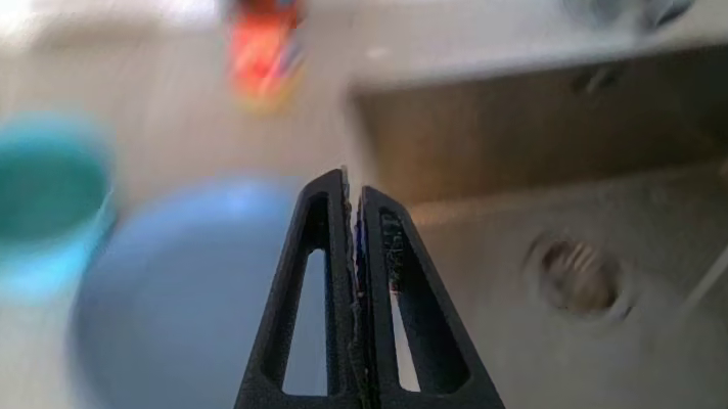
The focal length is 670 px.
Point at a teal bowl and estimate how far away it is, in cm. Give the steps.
Position in the image: (18, 208)
Edge pixels: (2, 293), (39, 117)
Size in the image = √((39 − 2)² + (293 − 117)²) = 180 px
Real size ≈ 13.0 cm
Distance from the camera = focal length × real size / size in the image = 670 × 13.0 / 180 = 48.4 cm
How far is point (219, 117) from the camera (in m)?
0.56
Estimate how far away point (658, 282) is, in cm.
72.1
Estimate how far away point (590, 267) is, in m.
0.73
